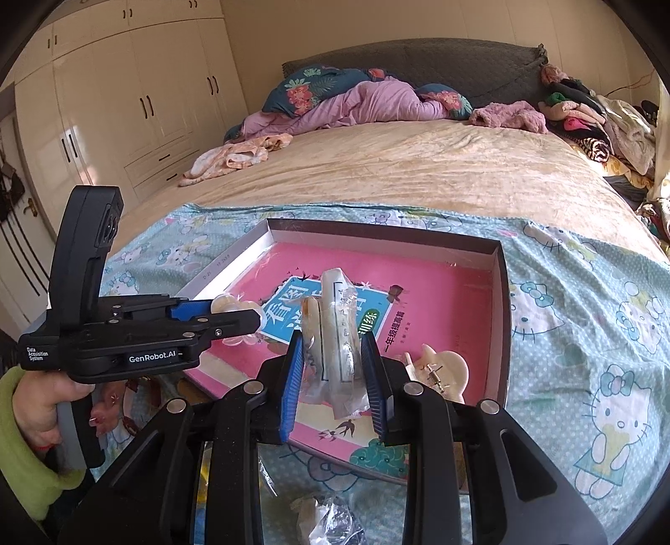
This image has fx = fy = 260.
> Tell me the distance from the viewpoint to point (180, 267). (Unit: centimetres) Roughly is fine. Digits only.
35
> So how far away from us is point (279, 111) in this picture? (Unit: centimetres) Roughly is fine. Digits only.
117
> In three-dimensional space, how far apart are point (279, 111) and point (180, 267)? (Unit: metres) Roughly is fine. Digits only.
1.20
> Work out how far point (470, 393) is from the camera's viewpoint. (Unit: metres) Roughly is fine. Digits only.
0.15
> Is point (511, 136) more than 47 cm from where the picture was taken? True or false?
True.
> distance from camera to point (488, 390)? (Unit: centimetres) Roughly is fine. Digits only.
14
